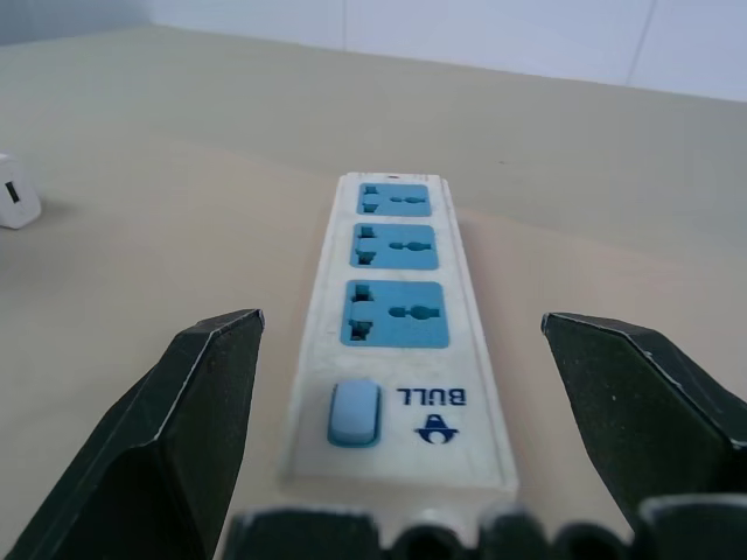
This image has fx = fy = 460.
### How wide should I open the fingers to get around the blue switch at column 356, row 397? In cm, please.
~1.3 cm

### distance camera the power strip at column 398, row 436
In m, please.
~0.121 m

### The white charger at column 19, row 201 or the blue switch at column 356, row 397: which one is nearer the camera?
the blue switch

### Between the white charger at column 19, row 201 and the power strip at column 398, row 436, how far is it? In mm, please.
~266 mm

